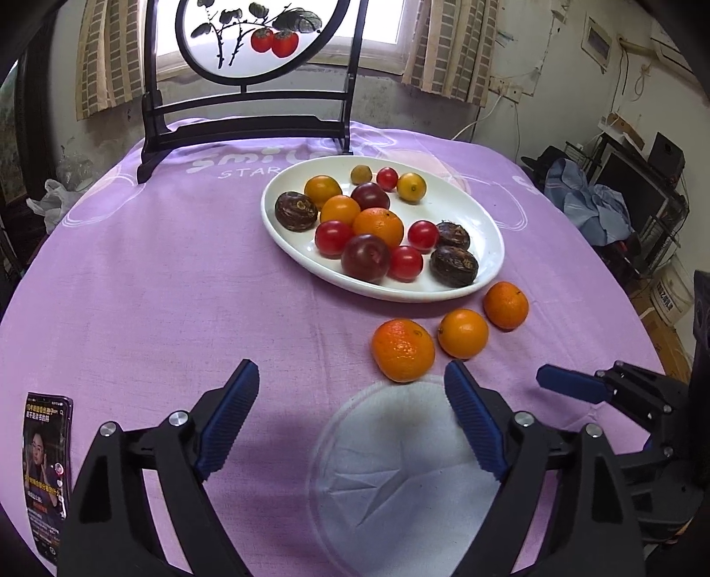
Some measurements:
<question>Work out which of point (x=322, y=142) and point (x=351, y=273) is closer to the camera. Answer in a sentence.</question>
<answer>It looks like point (x=351, y=273) is nearer.</answer>
<question>How long would a straight line from point (x=351, y=273) to point (x=331, y=249) be (centimetres)? Tell me briefly.</question>
<answer>Straight line: 3.5 centimetres.</answer>
<question>Give the 3D distance separating point (x=295, y=110) and point (x=322, y=142). Answer in centimetres. Tell me briefly.</question>
<answer>approx 63.1 centimetres</answer>
